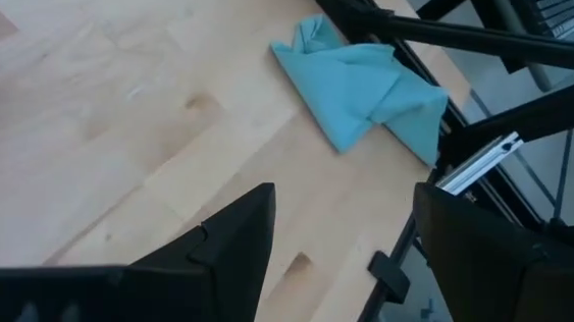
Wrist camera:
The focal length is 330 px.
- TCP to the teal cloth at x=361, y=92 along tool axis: 10.3 in.
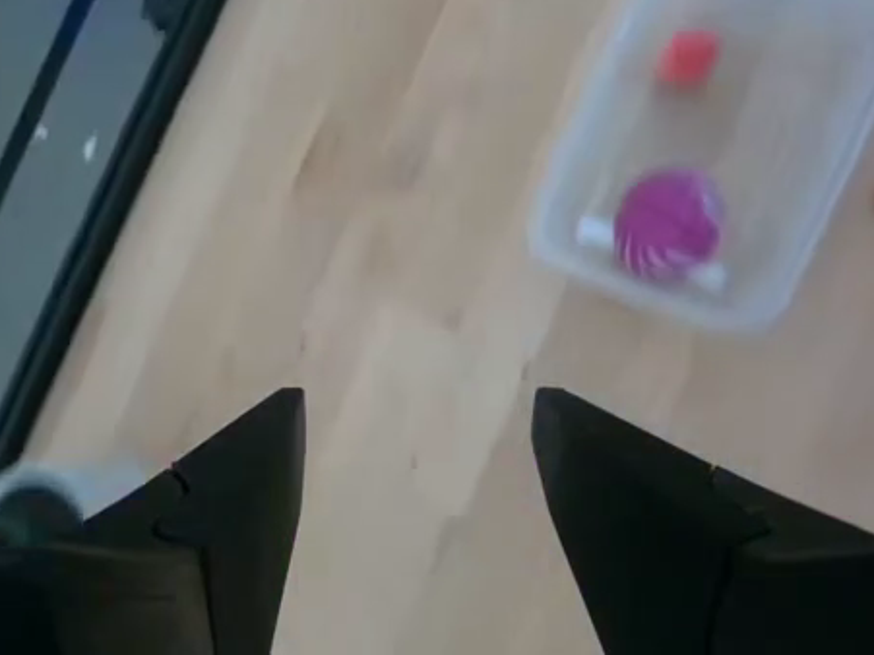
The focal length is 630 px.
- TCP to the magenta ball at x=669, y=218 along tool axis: 8.0 in.
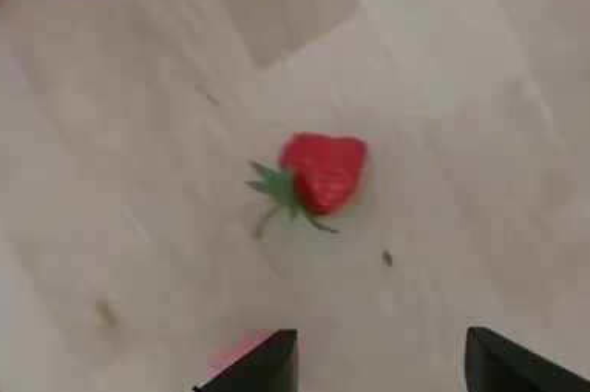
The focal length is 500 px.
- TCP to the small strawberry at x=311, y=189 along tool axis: 3.3 in.
